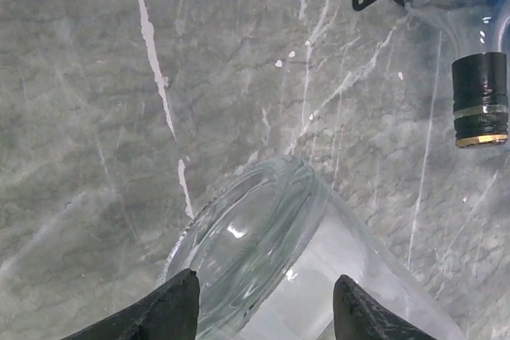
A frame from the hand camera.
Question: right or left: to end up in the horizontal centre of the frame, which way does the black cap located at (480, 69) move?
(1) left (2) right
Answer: 1

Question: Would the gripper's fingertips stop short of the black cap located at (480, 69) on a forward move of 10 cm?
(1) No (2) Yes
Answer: 2

